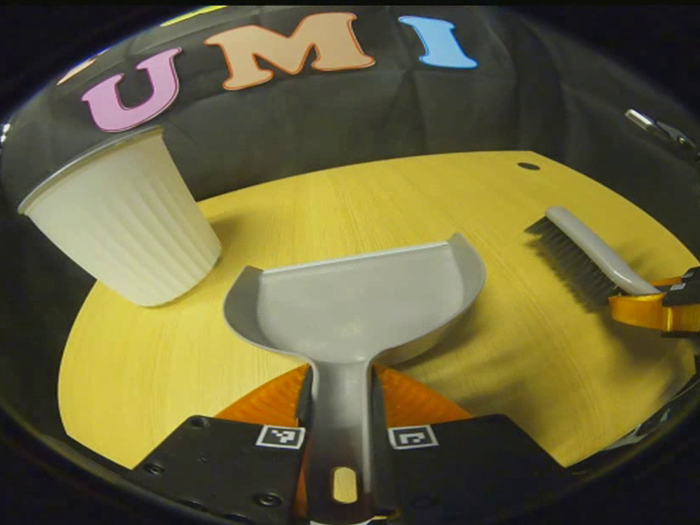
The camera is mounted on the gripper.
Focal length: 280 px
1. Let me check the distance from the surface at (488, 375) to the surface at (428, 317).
6.2 centimetres
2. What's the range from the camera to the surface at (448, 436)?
6.2 centimetres
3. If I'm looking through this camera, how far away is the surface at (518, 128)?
51.0 centimetres
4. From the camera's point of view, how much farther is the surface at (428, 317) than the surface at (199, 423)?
10.7 centimetres
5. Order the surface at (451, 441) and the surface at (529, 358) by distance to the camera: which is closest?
The surface at (451, 441)
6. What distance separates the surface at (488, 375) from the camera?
14.5 centimetres
